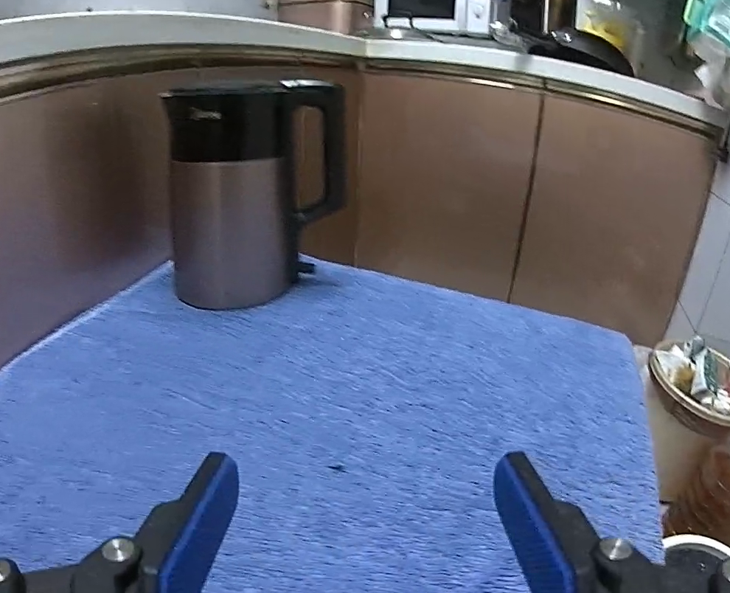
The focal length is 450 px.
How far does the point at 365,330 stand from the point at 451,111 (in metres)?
0.77

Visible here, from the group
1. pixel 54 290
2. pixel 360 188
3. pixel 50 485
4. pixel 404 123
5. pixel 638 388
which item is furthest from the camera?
pixel 360 188

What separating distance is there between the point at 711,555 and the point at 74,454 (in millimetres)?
721

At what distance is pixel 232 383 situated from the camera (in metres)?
0.36

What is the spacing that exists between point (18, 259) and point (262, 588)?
1.293ft

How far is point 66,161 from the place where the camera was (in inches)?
15.58

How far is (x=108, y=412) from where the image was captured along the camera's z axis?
12.52 inches

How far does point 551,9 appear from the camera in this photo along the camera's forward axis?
1.13 meters

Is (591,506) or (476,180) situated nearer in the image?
(591,506)

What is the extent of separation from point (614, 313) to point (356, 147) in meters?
0.79

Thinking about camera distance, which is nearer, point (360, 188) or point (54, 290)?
point (54, 290)

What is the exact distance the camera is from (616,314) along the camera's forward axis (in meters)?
1.05

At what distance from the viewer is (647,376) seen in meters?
0.78

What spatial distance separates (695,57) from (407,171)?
85.2 centimetres

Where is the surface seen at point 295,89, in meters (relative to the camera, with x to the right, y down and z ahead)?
(-0.070, -0.212, 0.423)

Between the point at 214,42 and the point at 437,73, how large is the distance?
607 millimetres

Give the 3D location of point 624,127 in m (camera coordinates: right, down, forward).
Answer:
(0.591, -0.401, 0.865)

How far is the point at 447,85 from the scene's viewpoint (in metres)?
0.99

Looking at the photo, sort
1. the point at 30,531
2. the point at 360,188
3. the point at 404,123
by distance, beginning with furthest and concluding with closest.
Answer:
the point at 360,188, the point at 404,123, the point at 30,531

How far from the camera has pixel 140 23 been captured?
417mm

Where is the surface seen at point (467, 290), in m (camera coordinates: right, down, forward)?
(0.275, -0.019, 1.191)

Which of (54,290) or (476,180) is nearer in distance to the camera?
(54,290)

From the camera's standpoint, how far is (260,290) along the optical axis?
486 millimetres
